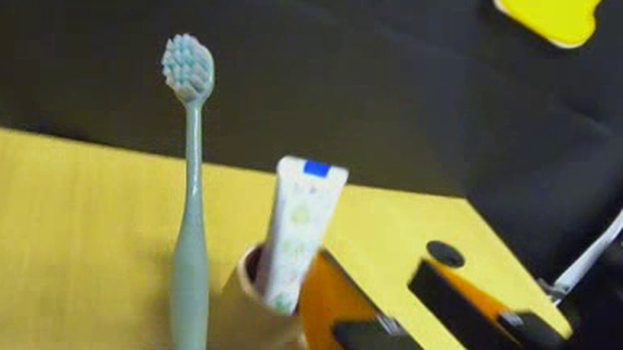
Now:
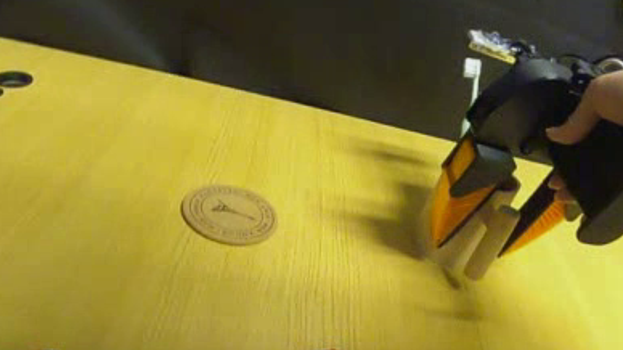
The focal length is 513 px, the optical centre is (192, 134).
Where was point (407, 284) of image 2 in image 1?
out of view
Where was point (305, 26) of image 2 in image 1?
[43, 44]
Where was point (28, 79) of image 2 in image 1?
out of view
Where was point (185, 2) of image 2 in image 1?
out of view
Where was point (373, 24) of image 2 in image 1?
[137, 37]
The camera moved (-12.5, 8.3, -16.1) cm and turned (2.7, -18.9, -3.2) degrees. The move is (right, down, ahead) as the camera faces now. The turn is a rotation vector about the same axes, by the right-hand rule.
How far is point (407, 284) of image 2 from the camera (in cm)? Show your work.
In image 1: out of view, so can't triangulate
Depth by eye ≈ 40.4 cm
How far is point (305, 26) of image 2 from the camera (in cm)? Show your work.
In image 1: (43, 44)
Lens distortion: too large to triangulate
Depth by eye ≈ 64.1 cm
